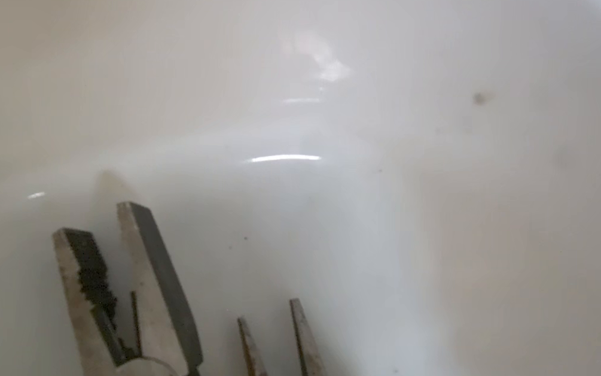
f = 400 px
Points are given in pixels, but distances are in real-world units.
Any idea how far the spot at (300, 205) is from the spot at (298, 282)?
2 centimeters

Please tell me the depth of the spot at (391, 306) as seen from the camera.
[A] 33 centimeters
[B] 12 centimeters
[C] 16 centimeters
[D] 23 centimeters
B

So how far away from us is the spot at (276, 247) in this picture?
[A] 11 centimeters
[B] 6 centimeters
A

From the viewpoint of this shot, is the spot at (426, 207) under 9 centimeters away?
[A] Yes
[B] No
B

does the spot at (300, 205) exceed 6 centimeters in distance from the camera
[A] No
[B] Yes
B

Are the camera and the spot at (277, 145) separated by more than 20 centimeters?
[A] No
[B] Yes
A

